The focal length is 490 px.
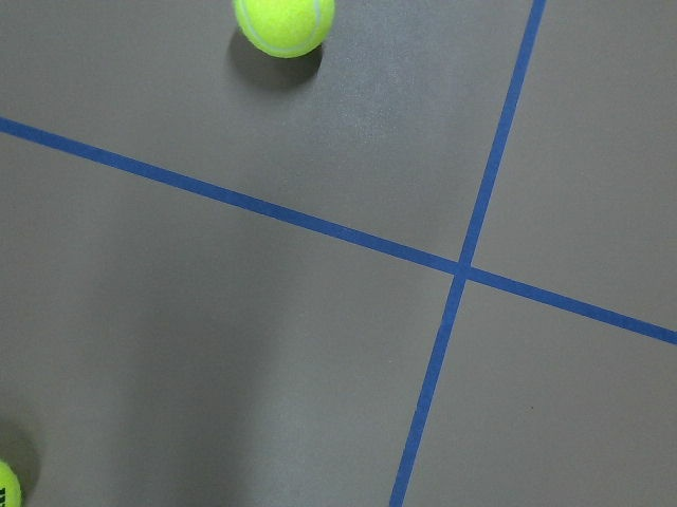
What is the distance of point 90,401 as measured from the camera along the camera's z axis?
34.7 cm

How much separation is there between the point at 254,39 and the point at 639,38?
31.6 cm

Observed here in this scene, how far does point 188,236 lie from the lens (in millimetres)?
360

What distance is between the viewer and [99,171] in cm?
35.7

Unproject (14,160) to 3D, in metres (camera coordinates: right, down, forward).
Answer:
(-0.235, -0.066, 0.351)

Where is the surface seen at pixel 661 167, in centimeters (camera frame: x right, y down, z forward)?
(26.4, -6.9, 39.8)

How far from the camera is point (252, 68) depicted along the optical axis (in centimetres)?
37.1

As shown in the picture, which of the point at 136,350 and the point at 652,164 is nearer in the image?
the point at 136,350

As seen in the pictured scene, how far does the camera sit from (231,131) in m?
0.367

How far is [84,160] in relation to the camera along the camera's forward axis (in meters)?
0.356

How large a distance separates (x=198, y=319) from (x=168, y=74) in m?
0.185

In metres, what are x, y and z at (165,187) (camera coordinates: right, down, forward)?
(-0.128, -0.048, 0.360)

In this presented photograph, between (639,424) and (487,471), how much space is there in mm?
129

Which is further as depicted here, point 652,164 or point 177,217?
point 652,164

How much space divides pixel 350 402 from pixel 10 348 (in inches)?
9.71

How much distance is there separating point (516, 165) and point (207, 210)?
242 mm

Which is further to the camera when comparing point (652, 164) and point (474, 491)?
point (652, 164)

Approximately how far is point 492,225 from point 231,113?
21.9 cm

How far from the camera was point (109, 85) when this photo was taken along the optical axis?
14.21 inches

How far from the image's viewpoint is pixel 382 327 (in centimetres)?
36.9

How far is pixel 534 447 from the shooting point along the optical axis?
375mm
